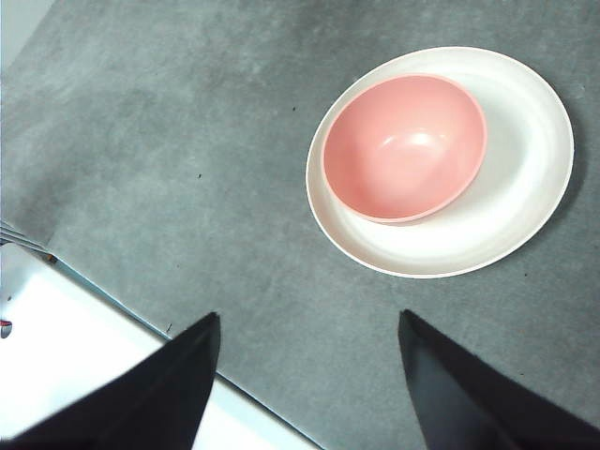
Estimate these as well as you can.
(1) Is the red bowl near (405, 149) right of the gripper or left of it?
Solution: right
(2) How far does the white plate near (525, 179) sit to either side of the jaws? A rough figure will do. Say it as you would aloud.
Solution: right by one hundred sixty-five millimetres
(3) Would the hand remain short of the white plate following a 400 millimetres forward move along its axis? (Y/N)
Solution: N
